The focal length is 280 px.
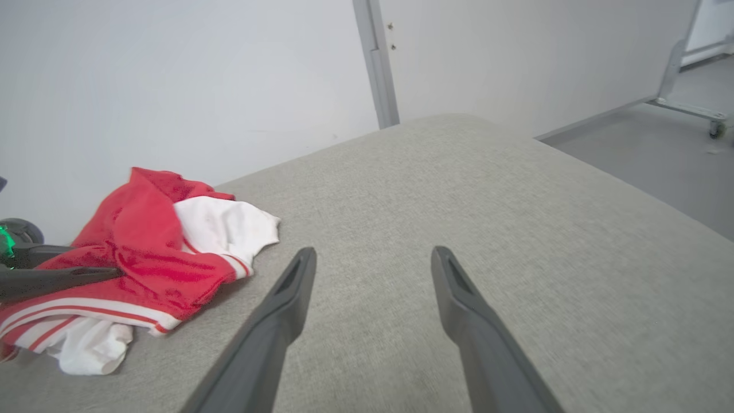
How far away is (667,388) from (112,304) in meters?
0.34

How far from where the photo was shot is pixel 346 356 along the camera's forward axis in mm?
176

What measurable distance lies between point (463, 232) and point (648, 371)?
0.13 metres

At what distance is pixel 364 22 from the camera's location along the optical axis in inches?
21.13

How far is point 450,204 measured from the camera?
25.7 centimetres

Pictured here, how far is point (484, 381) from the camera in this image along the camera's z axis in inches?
2.50

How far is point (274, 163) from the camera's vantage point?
0.59 metres

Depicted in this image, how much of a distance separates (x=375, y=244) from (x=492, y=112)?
0.66m

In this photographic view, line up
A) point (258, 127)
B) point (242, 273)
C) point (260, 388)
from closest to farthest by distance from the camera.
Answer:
point (260, 388), point (242, 273), point (258, 127)

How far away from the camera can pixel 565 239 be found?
20.3cm

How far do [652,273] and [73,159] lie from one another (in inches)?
29.94

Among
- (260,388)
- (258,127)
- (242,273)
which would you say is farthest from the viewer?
(258,127)

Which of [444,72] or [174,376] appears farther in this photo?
[444,72]

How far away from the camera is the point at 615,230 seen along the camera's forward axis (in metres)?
0.20

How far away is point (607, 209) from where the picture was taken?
8.58 inches

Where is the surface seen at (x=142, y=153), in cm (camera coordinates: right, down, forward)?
(-40.2, -9.5, 50.8)

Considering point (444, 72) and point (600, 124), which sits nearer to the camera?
point (444, 72)

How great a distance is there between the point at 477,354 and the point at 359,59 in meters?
0.59

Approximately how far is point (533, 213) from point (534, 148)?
0.12m

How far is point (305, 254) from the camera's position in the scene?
0.10 metres

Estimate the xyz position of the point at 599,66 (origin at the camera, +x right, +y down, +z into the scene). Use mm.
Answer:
(661, -390, 768)

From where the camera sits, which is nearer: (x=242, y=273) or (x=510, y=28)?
(x=242, y=273)

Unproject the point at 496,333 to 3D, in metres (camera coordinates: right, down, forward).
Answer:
(0.034, 0.032, 0.071)
